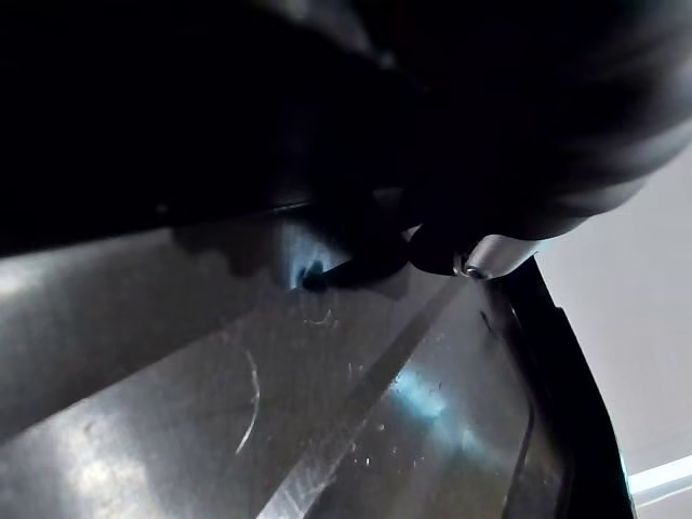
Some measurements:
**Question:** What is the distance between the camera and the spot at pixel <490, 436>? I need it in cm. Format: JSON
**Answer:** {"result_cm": 12.3}

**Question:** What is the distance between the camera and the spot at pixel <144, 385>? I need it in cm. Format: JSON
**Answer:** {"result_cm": 6.5}

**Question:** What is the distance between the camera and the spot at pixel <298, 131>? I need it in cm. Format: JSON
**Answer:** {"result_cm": 8.0}

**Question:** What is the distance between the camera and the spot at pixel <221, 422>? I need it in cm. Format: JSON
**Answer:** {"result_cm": 7.6}

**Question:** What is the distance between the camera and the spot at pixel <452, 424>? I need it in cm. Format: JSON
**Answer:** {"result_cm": 11.8}

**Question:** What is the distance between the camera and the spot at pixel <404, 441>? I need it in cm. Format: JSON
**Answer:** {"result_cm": 11.2}

